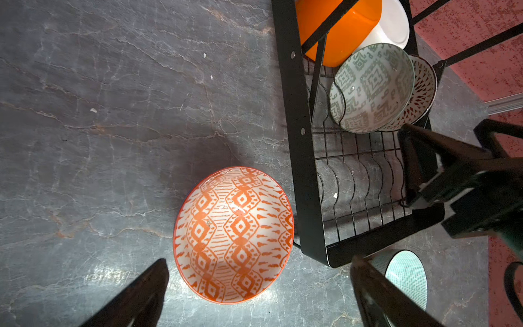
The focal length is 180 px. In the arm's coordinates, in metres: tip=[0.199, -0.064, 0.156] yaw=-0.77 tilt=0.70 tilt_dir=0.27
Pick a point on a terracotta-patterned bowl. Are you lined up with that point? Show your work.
Terracotta-patterned bowl: pixel (235, 234)
Going straight down, the gripper lands at: (213, 224)
Error right in the image ≈ 0.025 m
Error up in the image ≈ -0.013 m
Image right, in the arm's axes = (cos(yaw), sin(yaw)) = (cos(-0.77), sin(-0.77)) = (0.718, -0.696)
Image up, in the arm's axes = (-sin(yaw), cos(yaw)) = (0.696, 0.718)
Move = error right × image right + error up × image up = 0.025 × (0.718, -0.696) + (-0.013) × (0.696, 0.718) = (0.009, -0.027) m
New position = tip + move = (0.199, -0.064) + (0.009, -0.027) = (0.208, -0.091) m
Distance to move = √(0.009² + (-0.027)²) = 0.028 m
Lined up (within 0.02 m)? 0.028 ≥ 0.02, so no
